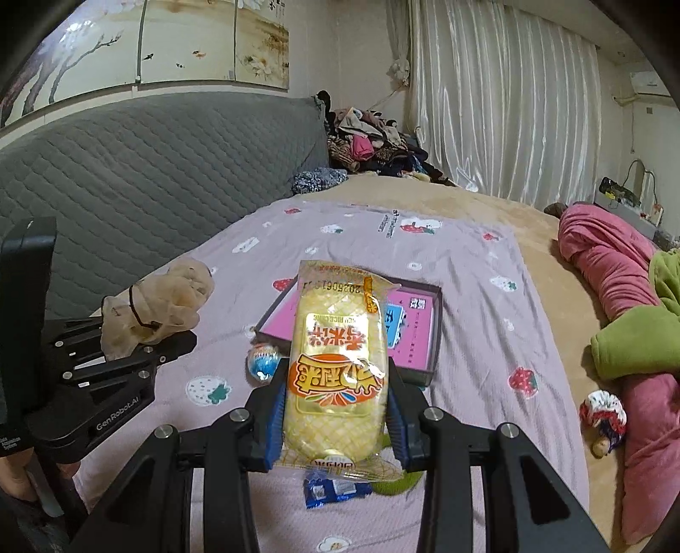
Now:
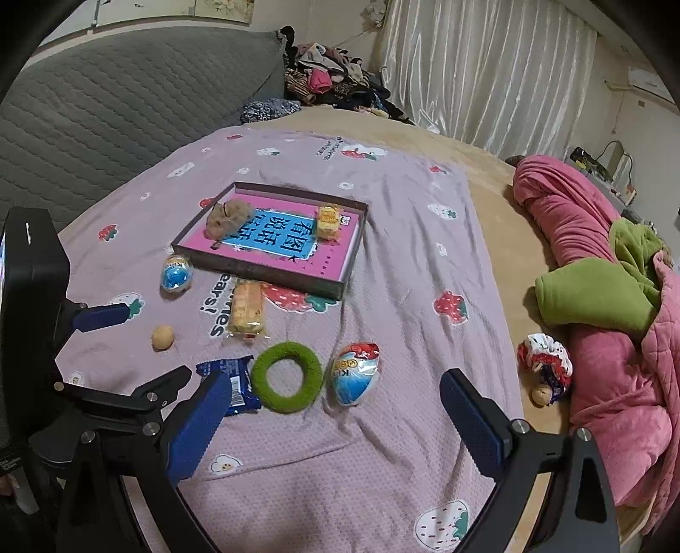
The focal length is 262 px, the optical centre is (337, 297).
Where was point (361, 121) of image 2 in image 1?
[408, 188]
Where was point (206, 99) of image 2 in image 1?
[258, 169]
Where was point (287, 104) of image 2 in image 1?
[335, 173]
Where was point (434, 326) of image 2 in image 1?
[512, 403]
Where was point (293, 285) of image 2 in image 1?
hidden
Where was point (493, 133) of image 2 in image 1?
[526, 181]
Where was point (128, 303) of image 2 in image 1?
[212, 387]
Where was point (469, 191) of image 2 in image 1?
[522, 255]
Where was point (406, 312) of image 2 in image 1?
[487, 392]
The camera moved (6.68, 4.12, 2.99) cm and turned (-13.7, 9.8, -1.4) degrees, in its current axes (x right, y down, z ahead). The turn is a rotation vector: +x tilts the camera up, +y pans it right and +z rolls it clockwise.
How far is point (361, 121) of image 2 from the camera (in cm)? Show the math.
In image 1: (408, 188)
Lens distortion: too large to triangulate
Depth: about 117.0 cm
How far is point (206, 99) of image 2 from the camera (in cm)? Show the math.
In image 1: (258, 169)
Lens distortion: too large to triangulate
Depth: about 79.7 cm
